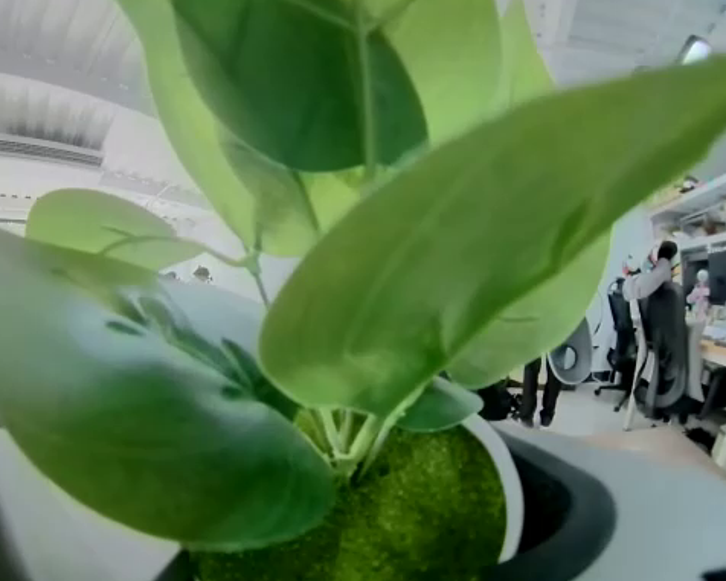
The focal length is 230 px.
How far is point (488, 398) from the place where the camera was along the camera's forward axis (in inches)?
64.12

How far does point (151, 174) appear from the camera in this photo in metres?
2.484

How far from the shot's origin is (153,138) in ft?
6.020

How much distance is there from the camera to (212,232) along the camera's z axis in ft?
13.240

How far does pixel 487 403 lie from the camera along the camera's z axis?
5.272 feet
